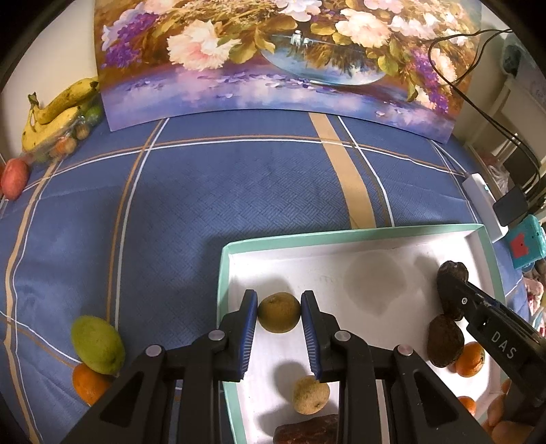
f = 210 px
Between the point at (431,360) and the round olive-brown fruit at (278,312), how far is it? Answer in a sentence.
I get 5.4 inches.
Judge whether the round olive-brown fruit at (278,312) lies more than 1.8 inches away from the camera. Reply YES or NO.
YES
ok so the point at (197,237) and the point at (415,356), which one is further away from the camera in this shot
Answer in a sentence.
The more distant is the point at (197,237).
Does the point at (328,232) appear closer to the camera than the point at (296,220) in this picture? Reply YES or NO.
YES
is the camera less than 5 inches away from the point at (382,146)
Reply YES or NO.
NO
distance the point at (197,237) and the point at (328,232)
Tell me briefly.
roughly 3.7 inches
Okay, the point at (187,102) versus the point at (431,360): which one's closer to the camera? Answer in a sentence.
That would be the point at (431,360).
